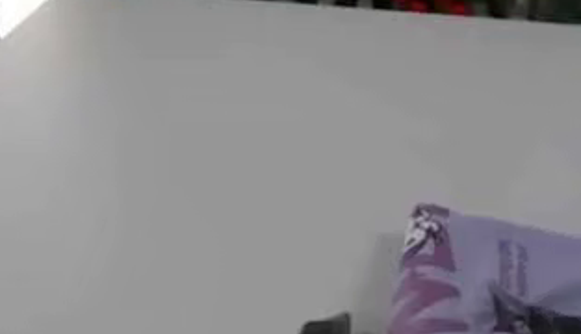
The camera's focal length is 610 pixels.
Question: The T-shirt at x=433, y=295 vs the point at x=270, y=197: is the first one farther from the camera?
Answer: no

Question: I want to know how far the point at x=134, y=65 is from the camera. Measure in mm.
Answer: 424 mm

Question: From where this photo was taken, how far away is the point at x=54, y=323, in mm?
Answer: 248 mm

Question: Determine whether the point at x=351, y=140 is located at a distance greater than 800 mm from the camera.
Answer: no

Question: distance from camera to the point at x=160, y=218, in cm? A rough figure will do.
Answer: 30 cm

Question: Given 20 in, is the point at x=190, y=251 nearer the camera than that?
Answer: yes

